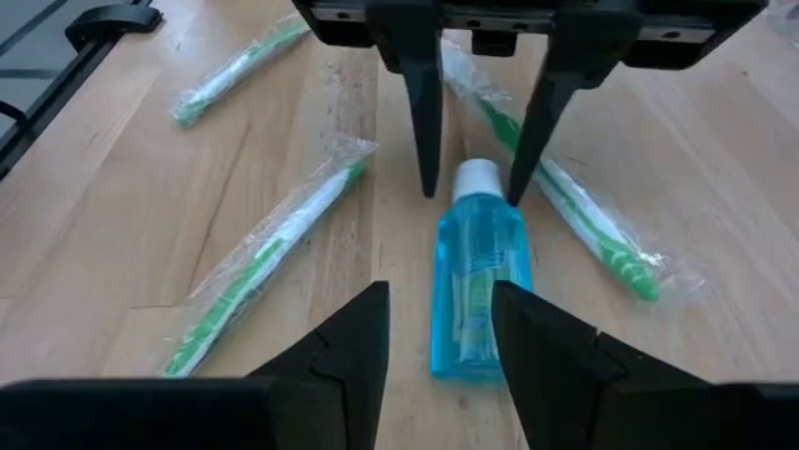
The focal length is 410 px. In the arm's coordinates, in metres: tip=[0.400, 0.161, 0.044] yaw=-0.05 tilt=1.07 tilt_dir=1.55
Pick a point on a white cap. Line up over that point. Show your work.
White cap: at (478, 170)
Going straight down, the gripper lands at: (438, 352)
Offset right in the image ≈ 0.022 m
Offset up in the image ≈ 0.079 m
Image right, in the arm's axes = (cos(yaw), sin(yaw)) = (cos(-0.05), sin(-0.05)) = (0.999, -0.050)
Image up, in the arm's axes = (-sin(yaw), cos(yaw)) = (0.050, 0.999)
Move = offset right · image right + offset up · image up = 0.022 · (0.999, -0.050) + 0.079 · (0.050, 0.999) = (0.026, 0.078) m
Goal = tip + move = (0.400, 0.161) + (0.026, 0.078) = (0.426, 0.239) m
Length of the move = √(0.026² + 0.078²) = 0.082 m
Already lined up (within 0.02 m)? 0.082 ≥ 0.02, so no
